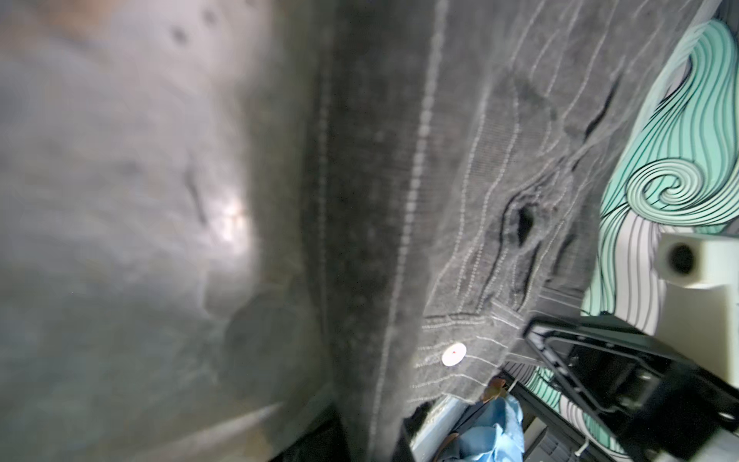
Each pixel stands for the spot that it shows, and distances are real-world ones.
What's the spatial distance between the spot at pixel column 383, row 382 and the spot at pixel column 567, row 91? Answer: around 0.110 m
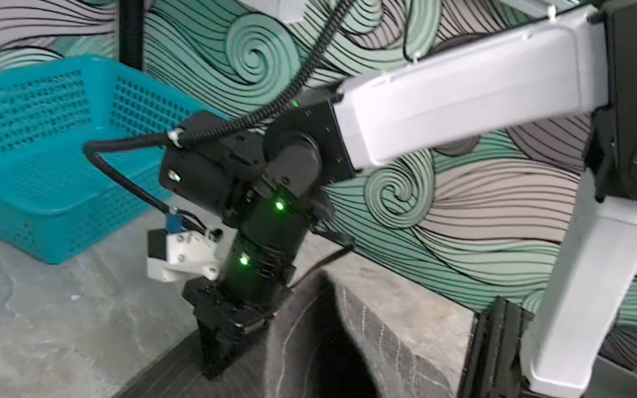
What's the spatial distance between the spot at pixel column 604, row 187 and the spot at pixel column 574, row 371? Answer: around 0.164 m
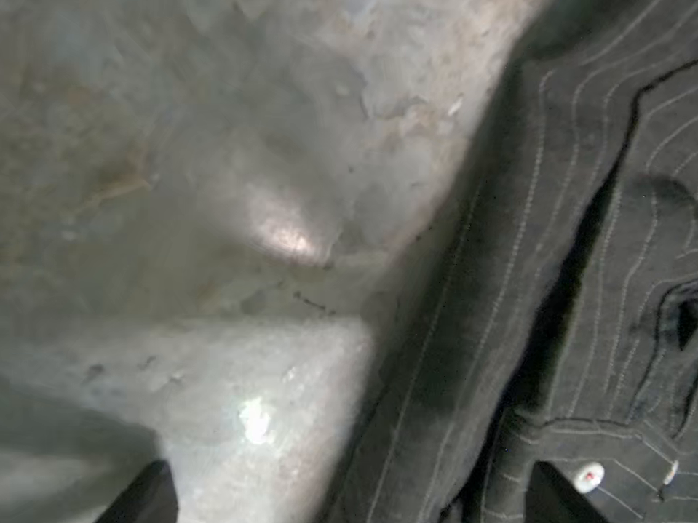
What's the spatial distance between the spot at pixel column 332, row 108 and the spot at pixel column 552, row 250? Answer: around 0.061 m
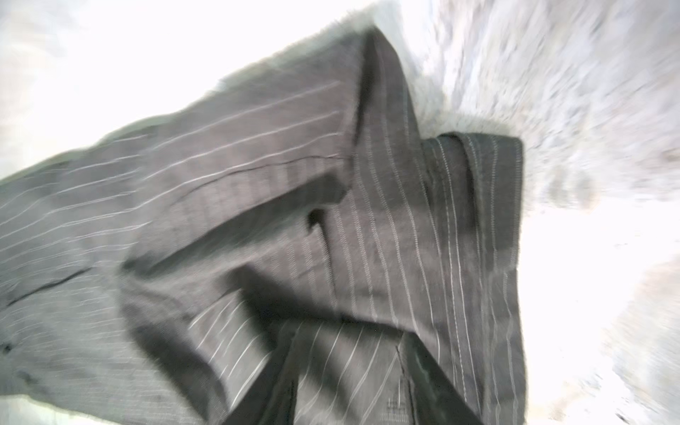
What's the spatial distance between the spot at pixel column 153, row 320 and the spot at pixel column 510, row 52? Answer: around 0.294 m
